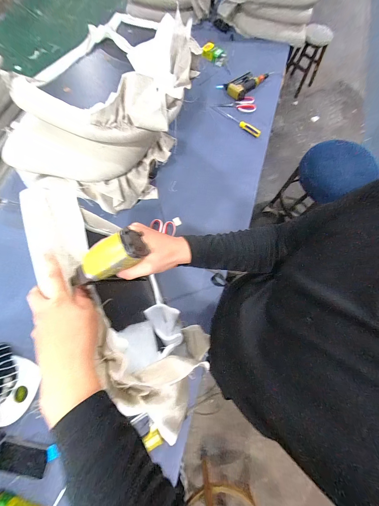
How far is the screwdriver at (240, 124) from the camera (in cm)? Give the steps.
Opposite edges: (215, 107), (259, 136)
Physical size across the view ≈ 26.4 cm
Size in pixels = √((259 - 215)² + (136 - 107)²) = 53 px
Focal length ≈ 190 px
Depth = focal length · physical size / size in pixels = 190 · 26.4 / 53 = 94.6 cm
